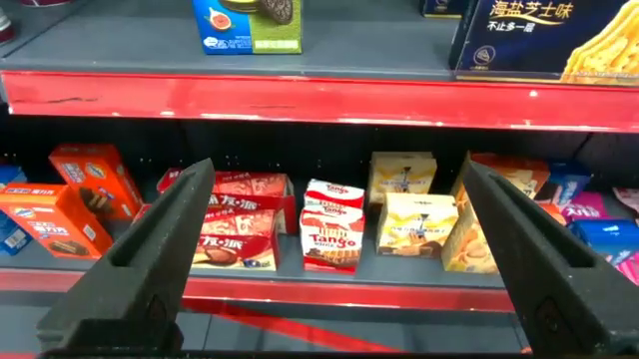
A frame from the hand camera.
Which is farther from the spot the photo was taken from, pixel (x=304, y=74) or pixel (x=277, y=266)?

Pixel (x=277, y=266)

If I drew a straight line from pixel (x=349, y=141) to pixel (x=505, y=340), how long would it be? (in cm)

87.1 centimeters

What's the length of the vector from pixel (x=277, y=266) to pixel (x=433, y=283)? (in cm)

31.5 centimeters

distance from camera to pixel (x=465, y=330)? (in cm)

104.7 centimeters

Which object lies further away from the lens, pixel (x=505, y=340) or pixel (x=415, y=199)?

Pixel (x=505, y=340)

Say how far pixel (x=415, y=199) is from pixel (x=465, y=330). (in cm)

71.6 centimeters

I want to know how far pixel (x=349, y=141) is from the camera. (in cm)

71.0 centimeters

